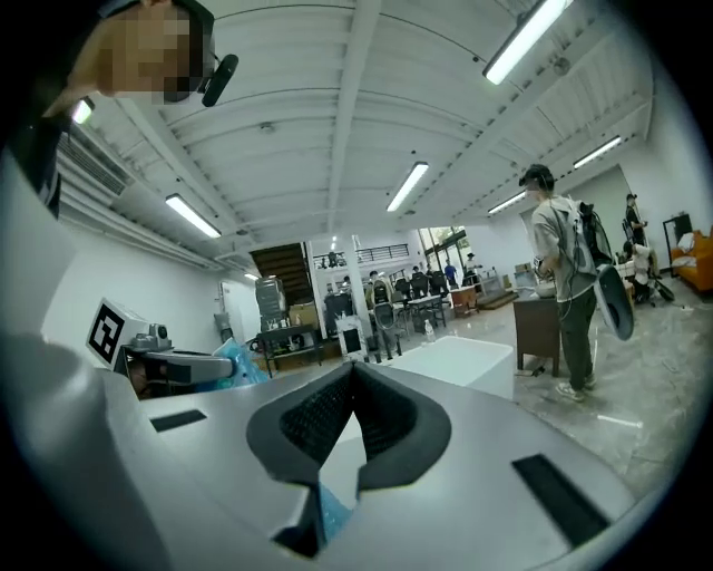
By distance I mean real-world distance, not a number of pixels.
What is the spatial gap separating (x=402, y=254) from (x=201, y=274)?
545.4cm

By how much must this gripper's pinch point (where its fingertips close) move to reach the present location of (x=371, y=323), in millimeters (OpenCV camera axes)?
(335, 884, 3582)

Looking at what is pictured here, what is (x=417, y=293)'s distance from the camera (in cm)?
452.1

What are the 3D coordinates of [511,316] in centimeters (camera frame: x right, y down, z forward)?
(343.0, 75.3, 290.3)

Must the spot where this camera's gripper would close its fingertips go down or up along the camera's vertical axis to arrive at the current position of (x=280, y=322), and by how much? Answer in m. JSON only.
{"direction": "down", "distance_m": 0.786}

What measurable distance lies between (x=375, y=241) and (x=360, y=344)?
2965mm

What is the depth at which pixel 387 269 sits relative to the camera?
15.650 ft

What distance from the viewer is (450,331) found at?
330.1 centimetres

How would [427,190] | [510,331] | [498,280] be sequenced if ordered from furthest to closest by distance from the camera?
[498,280] > [427,190] > [510,331]

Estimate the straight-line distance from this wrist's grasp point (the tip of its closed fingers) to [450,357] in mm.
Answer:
1315

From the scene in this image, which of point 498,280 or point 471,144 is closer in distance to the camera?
point 471,144

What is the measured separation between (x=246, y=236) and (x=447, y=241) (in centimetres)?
538.1

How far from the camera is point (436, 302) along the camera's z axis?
13.276 feet

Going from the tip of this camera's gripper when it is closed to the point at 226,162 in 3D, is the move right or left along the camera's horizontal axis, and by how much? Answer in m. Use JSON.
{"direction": "left", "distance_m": 1.517}

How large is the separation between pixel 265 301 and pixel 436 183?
4270 millimetres

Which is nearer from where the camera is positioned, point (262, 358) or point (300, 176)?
point (300, 176)

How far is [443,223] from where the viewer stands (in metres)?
4.342

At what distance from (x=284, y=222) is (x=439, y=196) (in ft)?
10.996

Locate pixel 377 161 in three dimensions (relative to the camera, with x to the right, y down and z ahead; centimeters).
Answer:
(28.5, -170.4, 206.3)

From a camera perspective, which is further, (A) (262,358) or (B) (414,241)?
(B) (414,241)

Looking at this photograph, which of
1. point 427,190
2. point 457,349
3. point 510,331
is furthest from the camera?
point 427,190

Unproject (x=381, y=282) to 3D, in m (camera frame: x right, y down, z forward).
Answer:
(0.428, 0.010, 2.884)

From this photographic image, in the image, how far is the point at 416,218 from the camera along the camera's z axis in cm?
422.2

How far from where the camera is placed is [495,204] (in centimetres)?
359.8

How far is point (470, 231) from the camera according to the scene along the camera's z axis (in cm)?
484.0

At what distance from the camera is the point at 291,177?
2.056 metres

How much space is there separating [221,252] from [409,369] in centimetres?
443.5
